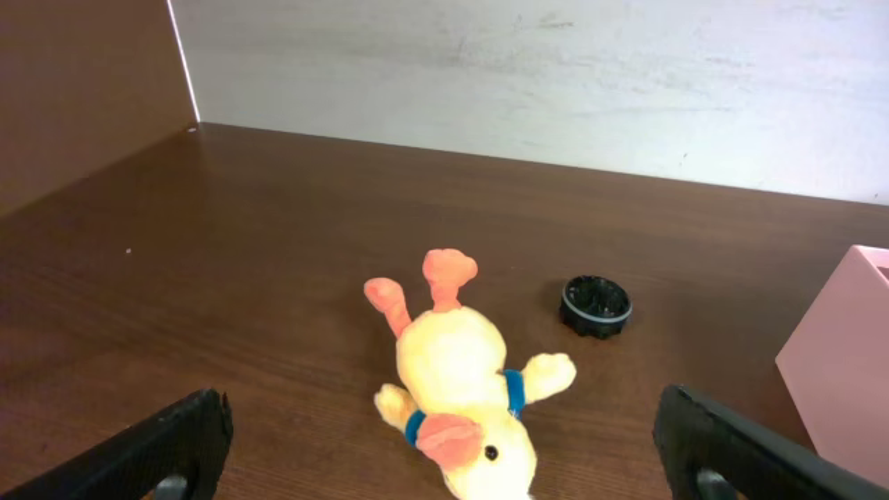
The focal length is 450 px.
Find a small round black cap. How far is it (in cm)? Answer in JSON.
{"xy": [597, 306], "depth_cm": 35.3}
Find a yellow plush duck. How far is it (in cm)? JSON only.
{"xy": [454, 414], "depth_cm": 22.8}
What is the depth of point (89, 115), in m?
0.54
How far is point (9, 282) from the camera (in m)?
0.38
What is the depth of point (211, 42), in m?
0.64
